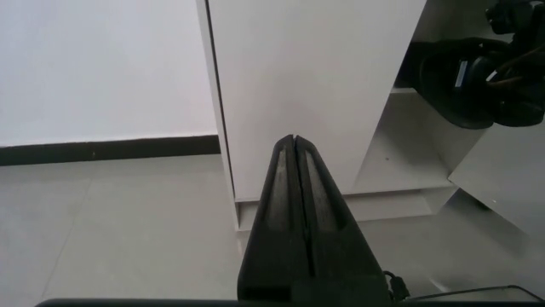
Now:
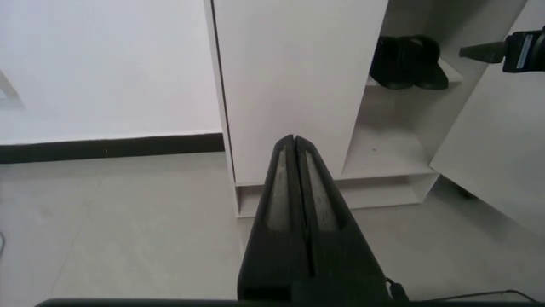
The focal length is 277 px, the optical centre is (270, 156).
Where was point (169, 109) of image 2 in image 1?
[161, 110]
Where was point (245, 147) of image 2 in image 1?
[245, 164]
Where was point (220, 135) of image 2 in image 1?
[216, 137]
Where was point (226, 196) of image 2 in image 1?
[223, 205]
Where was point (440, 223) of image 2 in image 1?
[455, 237]
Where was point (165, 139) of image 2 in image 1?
[158, 141]
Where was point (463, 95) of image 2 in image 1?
hidden
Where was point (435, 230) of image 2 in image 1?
[450, 246]
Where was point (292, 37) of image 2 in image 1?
[304, 43]
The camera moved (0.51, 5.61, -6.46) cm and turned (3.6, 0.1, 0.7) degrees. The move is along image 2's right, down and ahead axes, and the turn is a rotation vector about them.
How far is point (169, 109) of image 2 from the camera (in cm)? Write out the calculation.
Match in image 1: (161, 110)
Lens distortion: small
Corrected for the turn = (161, 110) rotated by (-3.6, -0.1, -0.7) degrees = (161, 129)
Disparity in y = 129 - 109 = 20 px
Pixels from centre = 129 - 156 = -27 px
Depth = (focal length * move down - pixels from centre * move ahead) / disparity = (277 * 5.61 - (-27) * (-6.46)) / 20 = (1553.97 - 174.42) / 20 = 1379.55 / 20 = 69.0 cm
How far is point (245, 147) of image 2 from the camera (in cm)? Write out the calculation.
Match in image 1: (245, 164)
Lens distortion: small
Corrected for the turn = (245, 164) rotated by (-3.6, -0.1, -0.7) degrees = (245, 182)
Disparity in y = 182 - 147 = 35 px
Pixels from centre = 182 - 156 = 26 px
Depth = (focal length * move down - pixels from centre * move ahead) / disparity = (277 * 5.61 - 26 * (-6.46)) / 35 = (1553.97 - (-167.96)) / 35 = 1721.93 / 35 = 49.2 cm
